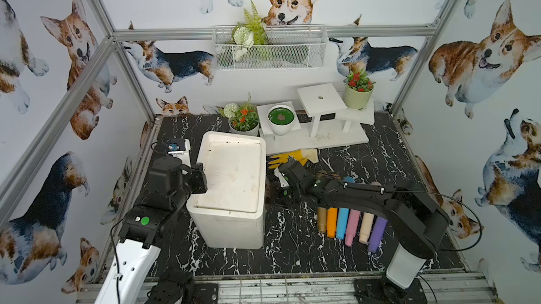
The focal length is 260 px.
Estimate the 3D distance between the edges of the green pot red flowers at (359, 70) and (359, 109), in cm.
16.2
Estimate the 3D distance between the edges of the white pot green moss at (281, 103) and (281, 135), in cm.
11.9
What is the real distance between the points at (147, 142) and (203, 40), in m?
0.552
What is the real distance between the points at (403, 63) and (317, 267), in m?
0.880
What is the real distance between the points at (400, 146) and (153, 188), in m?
1.024
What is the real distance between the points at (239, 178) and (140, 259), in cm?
34.6
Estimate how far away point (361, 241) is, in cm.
84.6
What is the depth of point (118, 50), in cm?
96.3
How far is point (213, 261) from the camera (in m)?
0.823
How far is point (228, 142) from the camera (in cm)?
82.5
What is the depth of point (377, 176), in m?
1.016
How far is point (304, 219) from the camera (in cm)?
90.8
